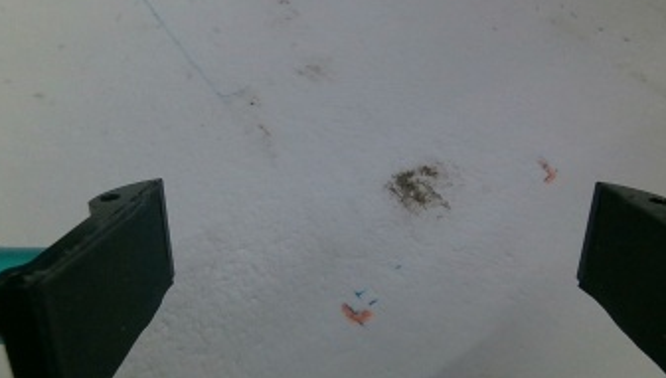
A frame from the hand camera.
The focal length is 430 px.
Between pixel column 416, row 345 and pixel column 477, row 90, what's closest to the camera?
Answer: Pixel column 416, row 345.
what is distance of pixel column 625, row 169 to the camera
(in cm)
Answer: 17.9 cm.
Report the depth value at pixel column 273, row 331. (in cm)
Answer: 13.0 cm.
What depth would a depth sensor at the camera report for pixel column 72, row 22, in cm?
Answer: 20.1 cm.
Depth estimate for pixel column 74, row 198, please. (in cm)
Answer: 14.9 cm.
Estimate the camera's range to pixel column 457, row 321. (in cm)
Answer: 13.6 cm.
distance pixel column 72, row 22 and pixel column 457, row 321
(in cm)
Answer: 21.4 cm.
